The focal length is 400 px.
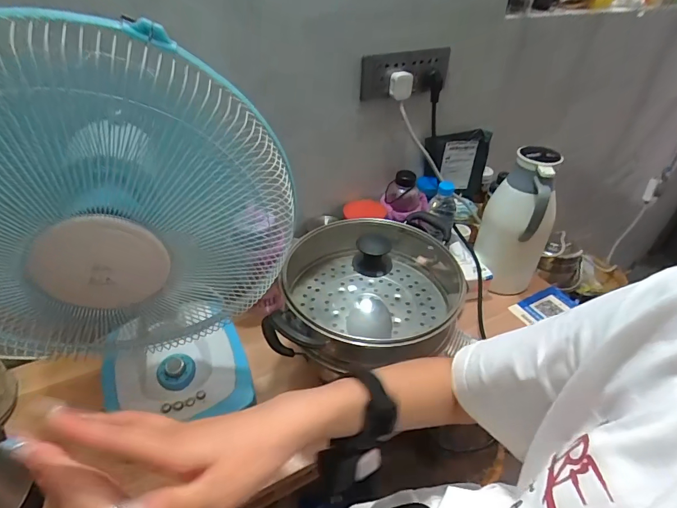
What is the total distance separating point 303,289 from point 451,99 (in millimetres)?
493

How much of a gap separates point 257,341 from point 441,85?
2.036 feet

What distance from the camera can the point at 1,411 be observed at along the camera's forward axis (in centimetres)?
62.0

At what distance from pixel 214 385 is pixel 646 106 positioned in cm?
164.2

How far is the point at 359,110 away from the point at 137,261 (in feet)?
1.540

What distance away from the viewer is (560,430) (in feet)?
0.870

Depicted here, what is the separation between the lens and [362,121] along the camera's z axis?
0.737 meters

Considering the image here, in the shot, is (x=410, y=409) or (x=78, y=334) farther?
(x=78, y=334)

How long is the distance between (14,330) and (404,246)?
0.579 m

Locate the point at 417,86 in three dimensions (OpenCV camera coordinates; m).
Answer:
(0.149, -0.317, 0.751)

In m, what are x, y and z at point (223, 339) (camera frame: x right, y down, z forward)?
(-0.204, 0.152, 0.706)

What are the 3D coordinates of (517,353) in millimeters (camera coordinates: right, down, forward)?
(143, 80, 318)

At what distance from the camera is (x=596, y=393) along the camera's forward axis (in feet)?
0.797

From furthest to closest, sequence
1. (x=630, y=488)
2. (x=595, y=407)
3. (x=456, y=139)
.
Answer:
(x=456, y=139), (x=595, y=407), (x=630, y=488)

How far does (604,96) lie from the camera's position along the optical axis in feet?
3.920

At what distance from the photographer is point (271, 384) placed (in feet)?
2.369

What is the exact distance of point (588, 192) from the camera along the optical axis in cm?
153.7

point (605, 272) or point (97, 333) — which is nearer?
point (97, 333)

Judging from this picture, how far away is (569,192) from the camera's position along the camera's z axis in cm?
152.8

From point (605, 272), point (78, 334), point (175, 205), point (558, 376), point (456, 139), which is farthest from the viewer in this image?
point (605, 272)

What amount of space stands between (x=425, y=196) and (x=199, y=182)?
0.594 meters

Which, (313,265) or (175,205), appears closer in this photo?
(175,205)

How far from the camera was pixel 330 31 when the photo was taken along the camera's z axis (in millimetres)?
605
